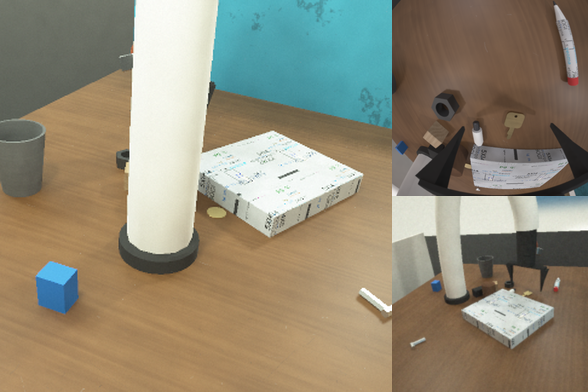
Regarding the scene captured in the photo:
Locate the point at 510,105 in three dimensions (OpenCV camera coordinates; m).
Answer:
(0.026, 0.010, 0.124)

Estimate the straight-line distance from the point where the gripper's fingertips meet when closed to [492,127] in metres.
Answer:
0.035

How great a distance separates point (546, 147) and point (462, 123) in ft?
0.517

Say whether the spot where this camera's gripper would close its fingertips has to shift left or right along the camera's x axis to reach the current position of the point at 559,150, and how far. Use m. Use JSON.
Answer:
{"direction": "right", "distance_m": 0.116}

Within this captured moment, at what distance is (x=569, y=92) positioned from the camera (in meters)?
0.106

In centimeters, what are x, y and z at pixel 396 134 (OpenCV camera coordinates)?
(-30.7, 11.4, 21.0)

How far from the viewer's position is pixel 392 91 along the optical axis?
0.420ft

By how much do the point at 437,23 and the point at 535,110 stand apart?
173 mm

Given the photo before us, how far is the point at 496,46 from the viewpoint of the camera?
98 mm

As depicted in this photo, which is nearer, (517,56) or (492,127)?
(517,56)

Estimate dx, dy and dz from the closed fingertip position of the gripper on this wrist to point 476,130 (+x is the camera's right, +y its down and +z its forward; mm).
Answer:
(-42, 9, 18)

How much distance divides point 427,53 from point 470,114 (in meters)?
0.105

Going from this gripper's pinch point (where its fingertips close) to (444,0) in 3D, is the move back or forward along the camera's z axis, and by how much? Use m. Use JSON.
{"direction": "back", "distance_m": 0.038}

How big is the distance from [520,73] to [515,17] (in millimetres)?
65

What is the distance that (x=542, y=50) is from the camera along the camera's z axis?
92mm

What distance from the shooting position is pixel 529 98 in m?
0.117

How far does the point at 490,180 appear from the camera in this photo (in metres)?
0.170

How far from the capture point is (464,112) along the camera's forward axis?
0.136m

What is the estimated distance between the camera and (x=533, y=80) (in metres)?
0.107

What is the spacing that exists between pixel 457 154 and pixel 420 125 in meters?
0.095

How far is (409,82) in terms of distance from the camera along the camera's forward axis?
12.8cm

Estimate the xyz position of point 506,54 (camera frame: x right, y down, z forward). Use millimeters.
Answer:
(18, -47, 100)

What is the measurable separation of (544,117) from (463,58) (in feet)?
0.436
